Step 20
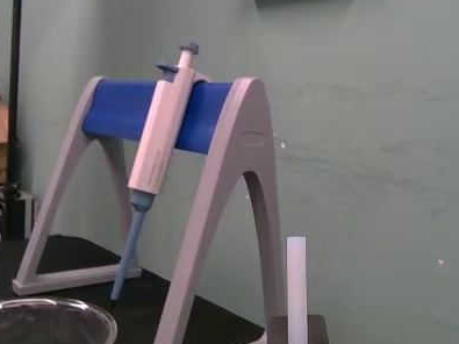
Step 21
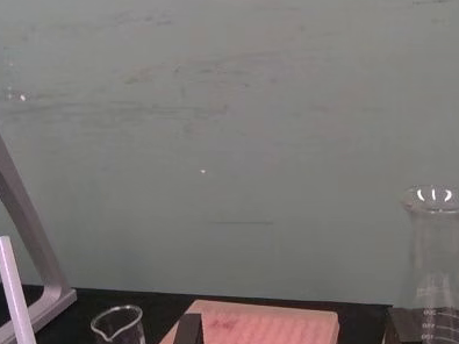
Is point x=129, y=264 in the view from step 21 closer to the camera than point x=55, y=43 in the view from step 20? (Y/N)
Y.
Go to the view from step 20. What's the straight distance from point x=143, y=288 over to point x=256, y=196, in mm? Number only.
276
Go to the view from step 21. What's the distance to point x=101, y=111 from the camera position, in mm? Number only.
777
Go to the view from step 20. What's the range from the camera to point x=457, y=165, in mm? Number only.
619
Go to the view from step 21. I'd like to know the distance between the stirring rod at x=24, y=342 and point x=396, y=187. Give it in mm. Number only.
554
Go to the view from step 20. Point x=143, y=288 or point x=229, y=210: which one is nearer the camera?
point x=143, y=288
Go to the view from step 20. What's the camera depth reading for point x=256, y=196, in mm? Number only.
426
